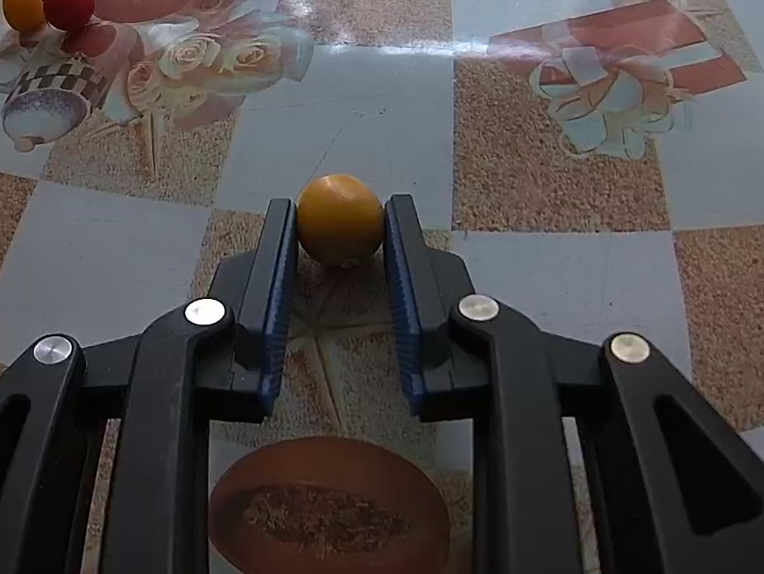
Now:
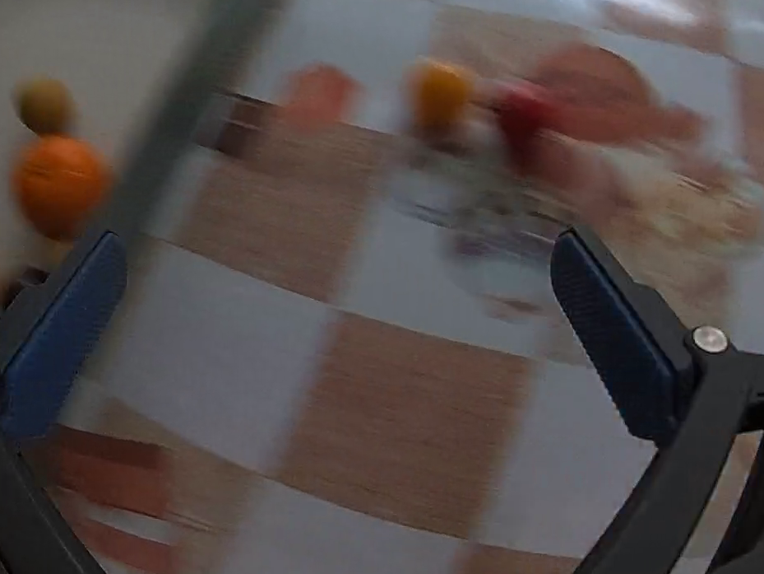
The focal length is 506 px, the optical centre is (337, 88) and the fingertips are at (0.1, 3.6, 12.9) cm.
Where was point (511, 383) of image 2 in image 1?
[14, 199]
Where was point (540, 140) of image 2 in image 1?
[87, 26]
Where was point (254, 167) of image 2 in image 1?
out of view
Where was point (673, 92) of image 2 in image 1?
out of view
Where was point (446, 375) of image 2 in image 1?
out of view
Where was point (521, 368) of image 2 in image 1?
[22, 187]
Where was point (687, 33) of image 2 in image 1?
out of view
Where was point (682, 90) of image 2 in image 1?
out of view
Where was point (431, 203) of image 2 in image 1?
[5, 80]
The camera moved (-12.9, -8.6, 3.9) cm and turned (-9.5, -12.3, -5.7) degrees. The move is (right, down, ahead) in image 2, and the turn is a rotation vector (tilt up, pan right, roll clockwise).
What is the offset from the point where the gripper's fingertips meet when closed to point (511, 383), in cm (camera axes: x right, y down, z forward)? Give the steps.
Same point in image 1: (14, 199)
Lens distortion: too large to triangulate
Depth by eye ≈ 12.7 cm
Right of the camera ≈ 5.3 cm
Down from the camera ≈ 8.8 cm
Offset = (right, down, depth) - fingertips = (5.3, 8.8, 12.7) - (0.1, 3.6, 12.9) = (5.2, 5.2, -0.2) cm
Between the fingers? no
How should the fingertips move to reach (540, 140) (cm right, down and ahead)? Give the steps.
Same point in image 1: (87, 26)
Lens distortion: too large to triangulate
Depth by eye ≈ 16.7 cm
Right of the camera ≈ 7.1 cm
Down from the camera ≈ 1.8 cm
Offset = (right, down, depth) - fingertips = (7.1, 1.8, 16.7) - (0.1, 3.6, 12.9) = (7.0, -1.8, 3.8) cm
Between the fingers? no
